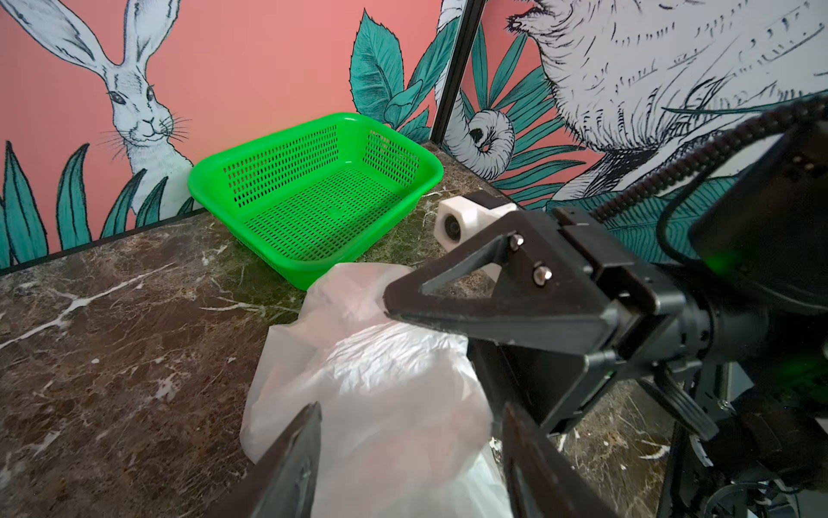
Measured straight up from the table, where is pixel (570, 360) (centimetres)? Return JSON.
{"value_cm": 27.3}
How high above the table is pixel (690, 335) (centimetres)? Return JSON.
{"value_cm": 28.1}
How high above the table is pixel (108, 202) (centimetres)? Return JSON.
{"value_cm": 3.1}
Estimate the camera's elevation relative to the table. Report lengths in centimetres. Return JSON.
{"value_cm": 37.4}
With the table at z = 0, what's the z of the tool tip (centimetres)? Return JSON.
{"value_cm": 27.3}
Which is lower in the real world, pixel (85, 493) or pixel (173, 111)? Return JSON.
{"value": "pixel (85, 493)"}
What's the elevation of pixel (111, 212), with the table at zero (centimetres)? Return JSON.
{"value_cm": 1.5}
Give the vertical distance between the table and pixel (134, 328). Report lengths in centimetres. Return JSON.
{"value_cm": 0.0}
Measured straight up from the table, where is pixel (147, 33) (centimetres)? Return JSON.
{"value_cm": 22.5}
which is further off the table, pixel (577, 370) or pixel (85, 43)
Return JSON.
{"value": "pixel (577, 370)"}
